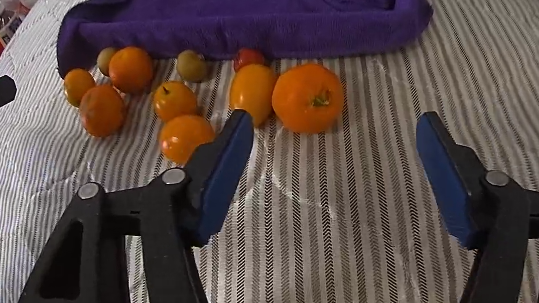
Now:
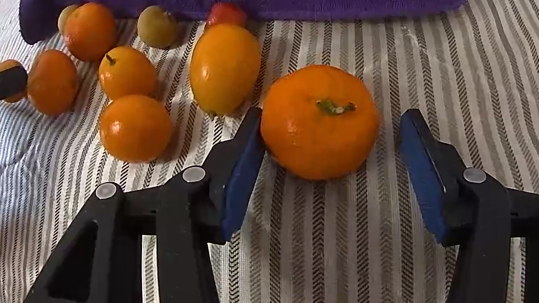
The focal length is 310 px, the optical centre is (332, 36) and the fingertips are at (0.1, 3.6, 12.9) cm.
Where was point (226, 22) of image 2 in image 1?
[253, 62]
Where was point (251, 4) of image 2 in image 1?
[264, 47]
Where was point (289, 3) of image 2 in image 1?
[292, 46]
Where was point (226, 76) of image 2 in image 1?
[255, 100]
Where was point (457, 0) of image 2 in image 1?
[411, 37]
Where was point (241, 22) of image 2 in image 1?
[261, 61]
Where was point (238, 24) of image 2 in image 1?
[260, 63]
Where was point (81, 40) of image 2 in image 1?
[126, 76]
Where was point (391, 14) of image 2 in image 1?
[364, 51]
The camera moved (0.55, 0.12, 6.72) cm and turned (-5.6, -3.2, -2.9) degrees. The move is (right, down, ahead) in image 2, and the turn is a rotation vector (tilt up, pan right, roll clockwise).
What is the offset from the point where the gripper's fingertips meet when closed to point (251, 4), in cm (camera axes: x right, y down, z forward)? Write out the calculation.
Match in image 1: (264, 47)
Lens distortion: small
Corrected for the turn = (264, 47) rotated by (5.6, 3.2, 2.9) degrees = (282, 14)
Disparity in x = 282 − 251 = 31 px
Pixels from centre = 282 − 332 = -50 px
Depth = (focal length × move right − pixels from centre × move ahead) / disparity = (310 × 0.55 − (-50) × 6.72) / 31 = (170.5 − (-336)) / 31 = 506.5 / 31 = 16.3 cm
Right of the camera ≈ -4.4 cm
Down from the camera ≈ -1.8 cm
From the fingertips = (right, down, depth) − fingertips = (-4.4, -1.8, 16.3) − (0.1, 3.6, 12.9) = (-4.5, -5.4, 3.4) cm
Between the fingers? no
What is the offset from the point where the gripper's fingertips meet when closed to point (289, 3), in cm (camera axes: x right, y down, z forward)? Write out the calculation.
Match in image 1: (292, 46)
Lens distortion: small
Corrected for the turn = (292, 46) rotated by (5.6, 3.2, 2.9) degrees = (310, 14)
Disparity in x = 310 − 289 = 21 px
Pixels from centre = 310 − 332 = -22 px
Depth = (focal length × move right − pixels from centre × move ahead) / disparity = (310 × 0.55 − (-22) × 6.72) / 21 = (170.5 − (-147.84)) / 21 = 318.34 / 21 = 15.2 cm
Right of the camera = (x − centre x) × depth / focal length = (289 − 332) × 15.2 / 310 = -2.1 cm
Down from the camera = (y − centre y) × depth / focal length = (3 − 36) × 15.2 / 310 = -1.6 cm
From the fingertips = (right, down, depth) − fingertips = (-2.1, -1.6, 15.2) − (0.1, 3.6, 12.9) = (-2.2, -5.2, 2.3) cm
Between the fingers? no
